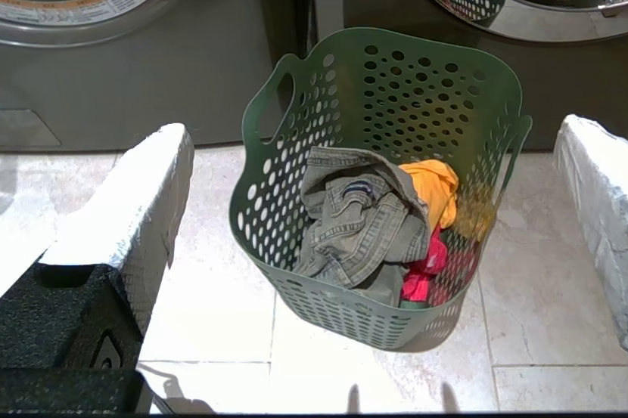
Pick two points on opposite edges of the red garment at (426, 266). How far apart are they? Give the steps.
True size ≈ 11.0 cm
Edge pixels: (408, 300), (441, 240)
Size in the image = √((441 − 408)² + (300 − 240)²) = 68 px
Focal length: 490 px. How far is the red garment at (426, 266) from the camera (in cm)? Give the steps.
Distance = focal length × true size ÷ size in the image = 490 × 11.0 ÷ 68 = 79.3 cm
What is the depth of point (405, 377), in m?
0.727
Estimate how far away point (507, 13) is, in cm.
64.8
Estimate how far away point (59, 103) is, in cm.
83.9
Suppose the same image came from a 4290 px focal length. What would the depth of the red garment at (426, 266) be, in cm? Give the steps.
Distance = focal length × true size ÷ size in the image = 4290 × 11.0 ÷ 68 = 694.0 cm
